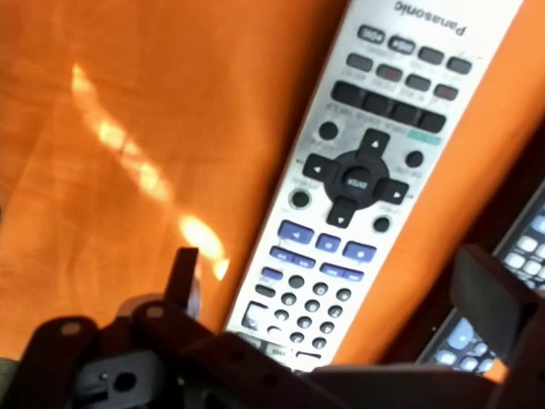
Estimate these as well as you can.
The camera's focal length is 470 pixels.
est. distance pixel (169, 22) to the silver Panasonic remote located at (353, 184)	8.8 cm
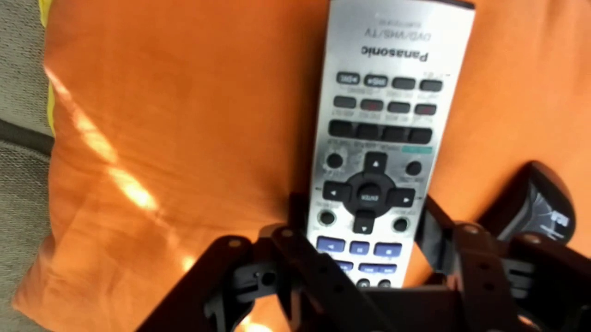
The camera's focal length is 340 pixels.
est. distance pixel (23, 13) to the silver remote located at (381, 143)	34.6 cm
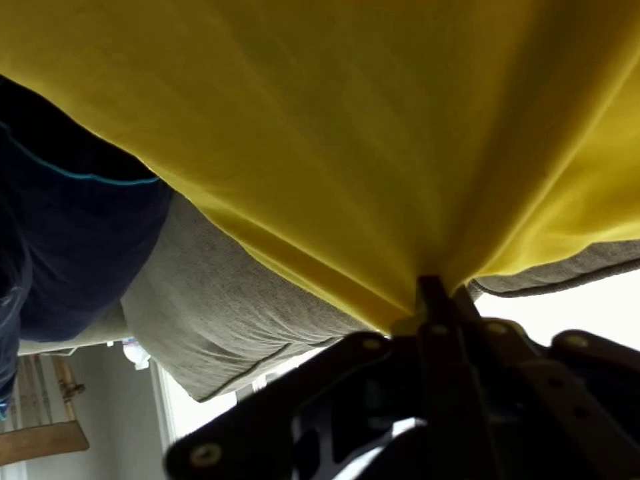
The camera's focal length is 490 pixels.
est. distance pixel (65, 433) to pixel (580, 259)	234.4 cm
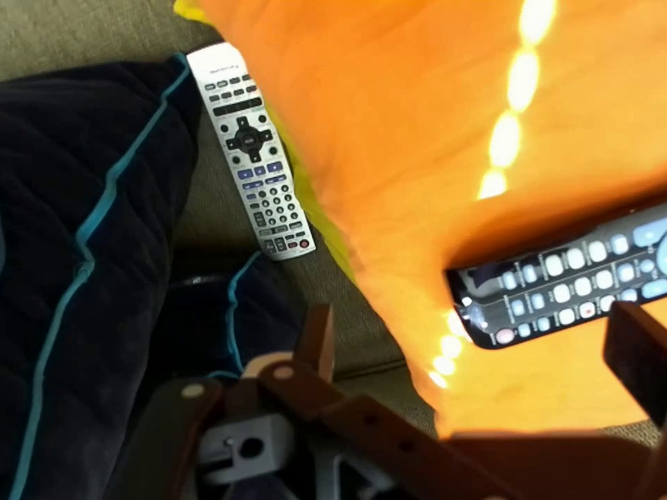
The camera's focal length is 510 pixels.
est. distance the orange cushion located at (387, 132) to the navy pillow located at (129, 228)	17.8 cm
